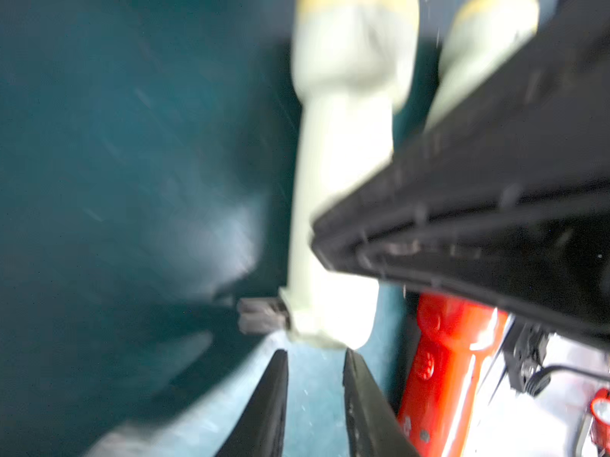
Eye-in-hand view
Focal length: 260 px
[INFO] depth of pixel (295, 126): 11.1cm
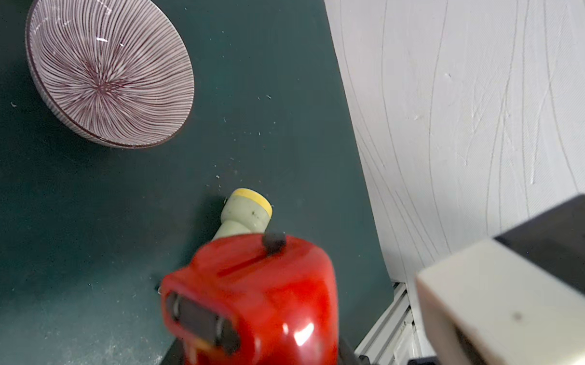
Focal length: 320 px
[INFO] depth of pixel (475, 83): 55.0cm
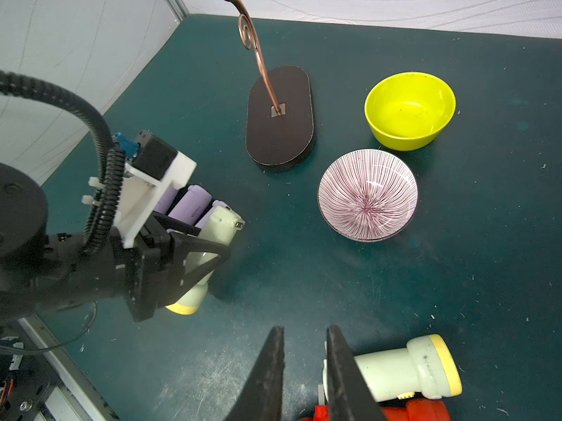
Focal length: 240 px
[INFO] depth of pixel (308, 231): 33.9cm
